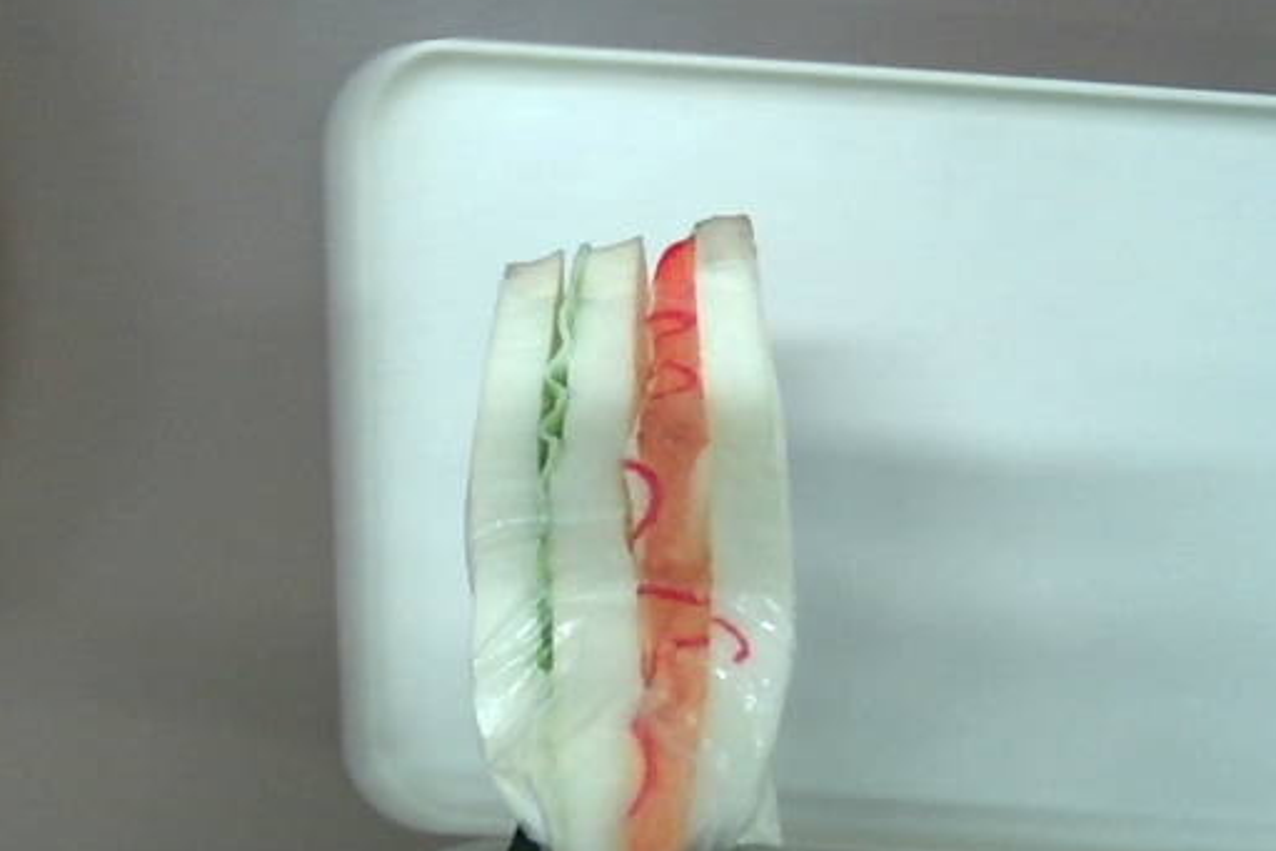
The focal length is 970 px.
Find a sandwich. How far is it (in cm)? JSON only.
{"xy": [628, 630], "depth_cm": 12.7}
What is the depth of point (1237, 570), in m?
0.332
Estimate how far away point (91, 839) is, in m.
0.370
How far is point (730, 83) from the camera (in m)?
0.298
